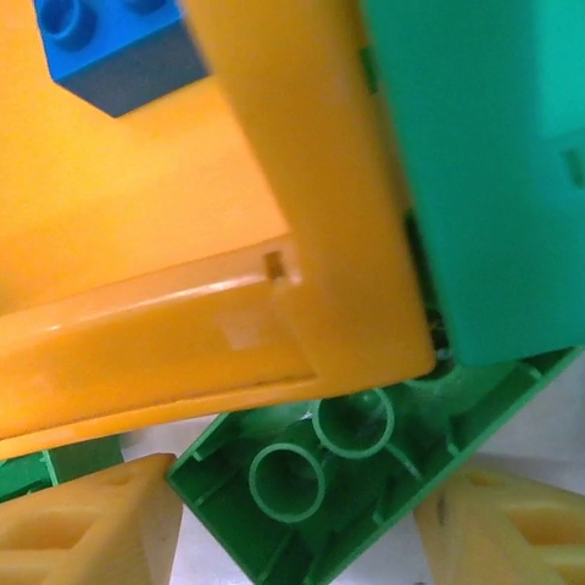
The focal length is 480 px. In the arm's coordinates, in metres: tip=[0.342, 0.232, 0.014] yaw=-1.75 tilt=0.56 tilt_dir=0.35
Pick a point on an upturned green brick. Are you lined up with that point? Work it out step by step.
Upturned green brick: at (277, 486)
Spot straight below the gripper: (304, 478)
Offset right in the picture: about -0.003 m
Offset up in the picture: about 0.000 m
Picture right, in the arm's axes = (cos(yaw), sin(yaw)) = (cos(-1.75), sin(-1.75)) = (-0.178, -0.984)
Picture up, in the arm's axes = (-sin(yaw), cos(yaw)) = (0.984, -0.178)
Move = offset right * picture right + offset up * picture up = -0.003 * (-0.178, -0.984) + 0.000 * (0.984, -0.178) = (0.001, 0.003) m
Goal = tip + move = (0.342, 0.232) + (0.001, 0.003) = (0.343, 0.235) m
Distance to move = sqrt(0.001^2 + 0.003^2) = 0.003 m
Lined up (within 0.02 m)? 0.003 < 0.02, so yes
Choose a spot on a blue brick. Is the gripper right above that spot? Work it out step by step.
Blue brick: at (113, 49)
Spot straight below the gripper: (304, 478)
Offset right in the picture: about -0.030 m
Offset up in the picture: about 0.080 m
Picture right, in the arm's axes = (cos(yaw), sin(yaw)) = (cos(-1.75), sin(-1.75)) = (-0.178, -0.984)
Picture up, in the arm's axes = (-sin(yaw), cos(yaw)) = (0.984, -0.178)
Move = offset right * picture right + offset up * picture up = -0.030 * (-0.178, -0.984) + 0.080 * (0.984, -0.178) = (0.084, 0.015) m
Goal = tip + move = (0.342, 0.232) + (0.084, 0.015) = (0.426, 0.247) m
Distance to move = sqrt(0.084^2 + 0.015^2) = 0.085 m
Lined up (within 0.02 m)? 0.085 >= 0.02, so no
